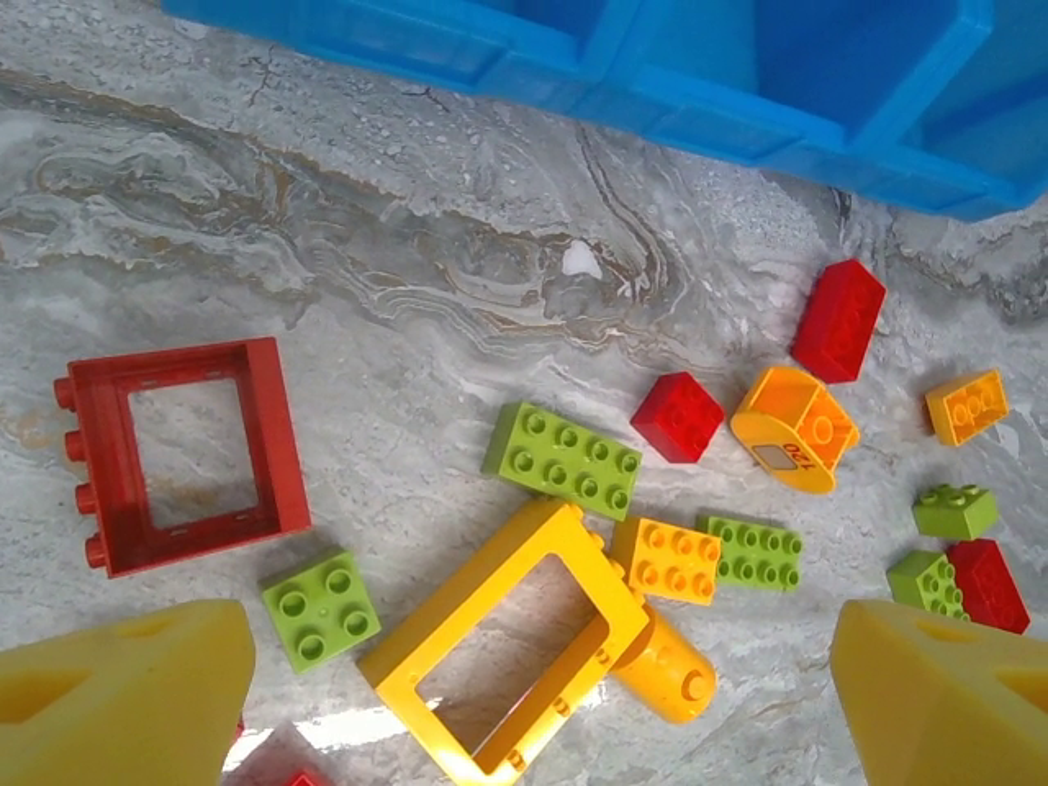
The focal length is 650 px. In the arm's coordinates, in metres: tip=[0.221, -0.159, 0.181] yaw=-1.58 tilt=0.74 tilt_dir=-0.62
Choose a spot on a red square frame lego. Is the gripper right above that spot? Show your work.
Red square frame lego: at (95, 392)
Going straight down, the gripper lands at: (340, 547)
Offset right in the image ≈ -0.077 m
Offset up in the image ≈ 0.050 m
Image right, in the arm's axes = (cos(yaw), sin(yaw)) = (cos(-1.58), sin(-1.58)) = (-0.009, -1.000)
Image up, in the arm's axes = (-sin(yaw), cos(yaw)) = (1.000, -0.009)
Move = offset right · image right + offset up · image up = -0.077 · (-0.009, -1.000) + 0.050 · (1.000, -0.009) = (0.051, 0.077) m
New position = tip + move = (0.221, -0.159) + (0.051, 0.077) = (0.272, -0.082) m
Distance to move = √(0.051² + 0.077²) = 0.092 m
Lined up (within 0.02 m)? 0.092 ≥ 0.02, so no
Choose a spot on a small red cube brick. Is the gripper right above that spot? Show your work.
Small red cube brick: at (678, 418)
Going straight down, the gripper lands at: (340, 547)
Offset right in the image ≈ 0.149 m
Offset up in the image ≈ 0.052 m
Image right, in the arm's axes = (cos(yaw), sin(yaw)) = (cos(-1.58), sin(-1.58)) = (-0.009, -1.000)
Image up, in the arm's axes = (-sin(yaw), cos(yaw)) = (1.000, -0.009)
Move = offset right · image right + offset up · image up = 0.149 · (-0.009, -1.000) + 0.052 · (1.000, -0.009) = (0.051, -0.149) m
New position = tip + move = (0.221, -0.159) + (0.051, -0.149) = (0.272, -0.308) m
Distance to move = √(0.051² + (-0.149)²) = 0.157 m
Lined up (within 0.02 m)? 0.157 ≥ 0.02, so no
